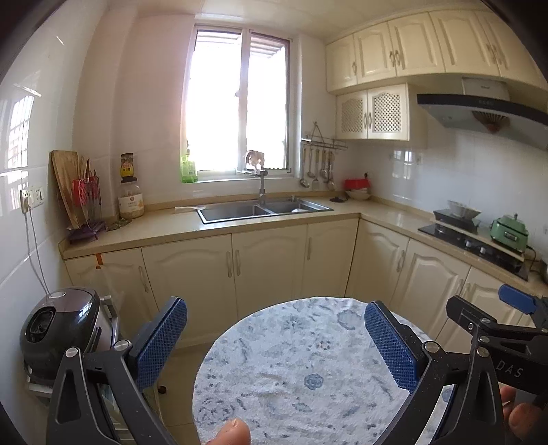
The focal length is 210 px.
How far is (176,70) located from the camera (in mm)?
1012

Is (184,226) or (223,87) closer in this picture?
(184,226)

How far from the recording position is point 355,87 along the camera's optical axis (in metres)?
1.33

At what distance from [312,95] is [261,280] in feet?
5.19

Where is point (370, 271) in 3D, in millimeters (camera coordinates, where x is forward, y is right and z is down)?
(1365, 642, 213)

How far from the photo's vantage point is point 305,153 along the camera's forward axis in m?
1.73

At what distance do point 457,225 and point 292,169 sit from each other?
4.418ft

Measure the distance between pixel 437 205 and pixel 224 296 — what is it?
1.63m

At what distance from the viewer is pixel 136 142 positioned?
1.07 meters

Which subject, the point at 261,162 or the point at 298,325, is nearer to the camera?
the point at 298,325

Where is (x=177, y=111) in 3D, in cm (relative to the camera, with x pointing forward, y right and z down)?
(114.3, -65.0, -85.8)

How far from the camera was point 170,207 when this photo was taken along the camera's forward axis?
134.3 cm

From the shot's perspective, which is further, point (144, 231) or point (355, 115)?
point (355, 115)

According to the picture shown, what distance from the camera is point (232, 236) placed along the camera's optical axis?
1083 mm

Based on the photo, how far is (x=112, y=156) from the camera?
1.01m

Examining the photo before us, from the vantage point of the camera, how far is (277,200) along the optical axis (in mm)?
1513

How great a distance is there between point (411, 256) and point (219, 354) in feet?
3.67
